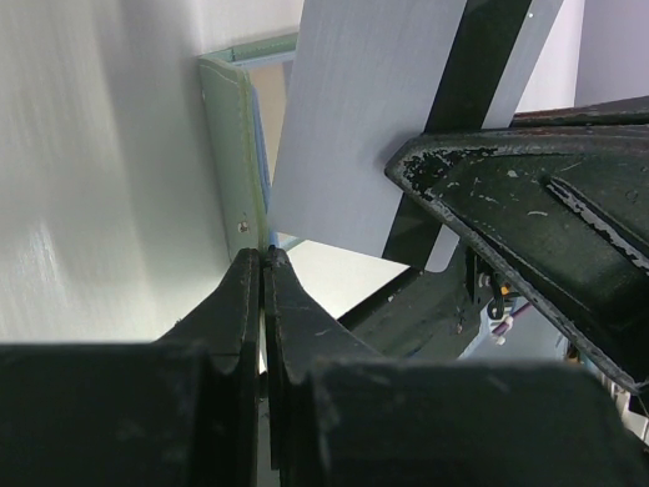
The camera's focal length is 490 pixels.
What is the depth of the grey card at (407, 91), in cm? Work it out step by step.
Real span ~ 5.4 cm
Edges: (290, 69), (514, 112)
Apparent span = sqrt((514 - 290)**2 + (112 - 69)**2) = 228 px
Distance = focal length * real span / apparent span = 490 * 5.4 / 228 = 11.6 cm
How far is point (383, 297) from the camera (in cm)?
34.3
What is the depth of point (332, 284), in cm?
29.4
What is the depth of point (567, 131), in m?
0.11
